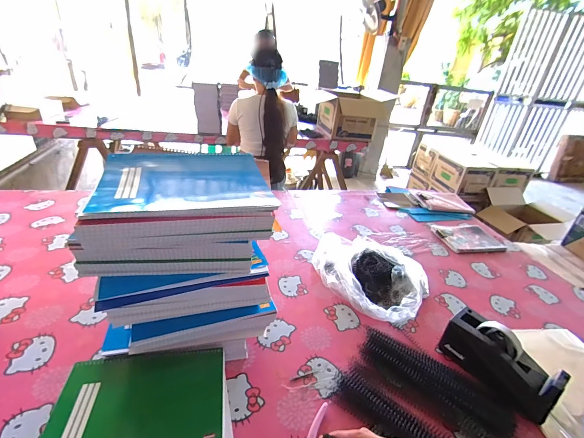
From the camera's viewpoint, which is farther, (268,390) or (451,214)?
(451,214)

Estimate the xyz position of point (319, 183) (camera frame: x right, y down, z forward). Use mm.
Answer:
(237, -303, 2564)

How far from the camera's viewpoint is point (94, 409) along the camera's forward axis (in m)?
0.46

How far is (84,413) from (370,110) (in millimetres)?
2154

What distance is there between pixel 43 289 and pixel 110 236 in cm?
48.1

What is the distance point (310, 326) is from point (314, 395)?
0.16m

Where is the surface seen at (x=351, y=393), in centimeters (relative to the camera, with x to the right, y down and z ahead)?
(11.1, 32.3, 55.3)

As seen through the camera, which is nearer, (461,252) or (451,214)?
(461,252)

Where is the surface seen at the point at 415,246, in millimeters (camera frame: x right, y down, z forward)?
(429, 94, 1037)

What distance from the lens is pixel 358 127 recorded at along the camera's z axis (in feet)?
6.95

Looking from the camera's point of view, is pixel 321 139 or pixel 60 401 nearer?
pixel 60 401

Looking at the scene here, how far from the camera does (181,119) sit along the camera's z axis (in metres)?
2.40

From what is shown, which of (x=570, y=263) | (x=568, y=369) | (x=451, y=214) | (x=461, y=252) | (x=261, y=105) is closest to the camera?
(x=568, y=369)

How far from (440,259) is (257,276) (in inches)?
29.28

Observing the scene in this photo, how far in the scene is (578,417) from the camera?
56.4 centimetres

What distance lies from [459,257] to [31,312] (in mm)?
1192

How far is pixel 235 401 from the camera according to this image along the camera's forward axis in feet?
1.74

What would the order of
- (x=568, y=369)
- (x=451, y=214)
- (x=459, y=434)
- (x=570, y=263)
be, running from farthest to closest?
1. (x=570, y=263)
2. (x=451, y=214)
3. (x=568, y=369)
4. (x=459, y=434)

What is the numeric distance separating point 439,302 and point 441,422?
1.121ft

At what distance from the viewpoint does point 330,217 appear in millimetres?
1186

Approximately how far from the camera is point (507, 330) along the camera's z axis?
57.3 cm

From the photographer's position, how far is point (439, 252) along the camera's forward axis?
1018mm

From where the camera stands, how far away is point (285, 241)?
98.1cm
